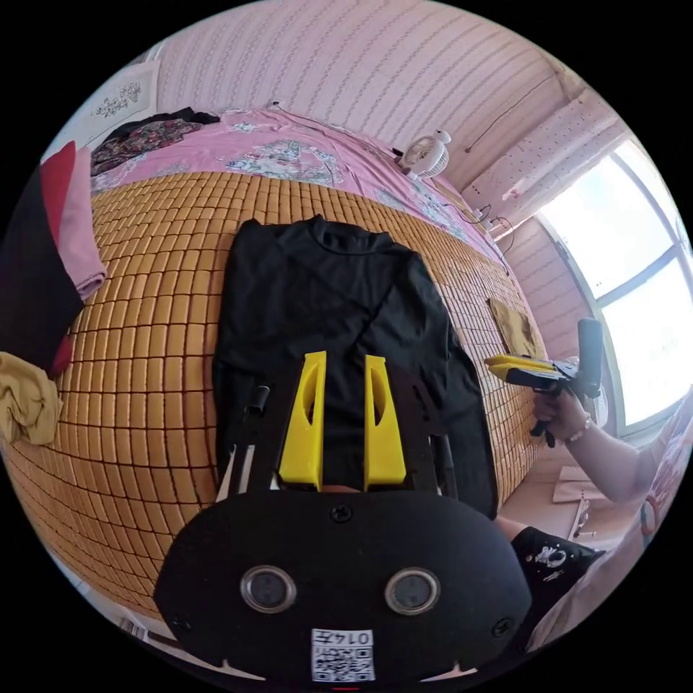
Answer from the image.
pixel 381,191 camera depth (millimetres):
482
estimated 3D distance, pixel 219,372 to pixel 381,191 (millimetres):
624
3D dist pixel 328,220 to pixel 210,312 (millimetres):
274
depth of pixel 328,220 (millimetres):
337
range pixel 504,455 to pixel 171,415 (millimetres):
581
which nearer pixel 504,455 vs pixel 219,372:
pixel 219,372
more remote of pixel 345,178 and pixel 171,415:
pixel 345,178
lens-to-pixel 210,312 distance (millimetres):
201
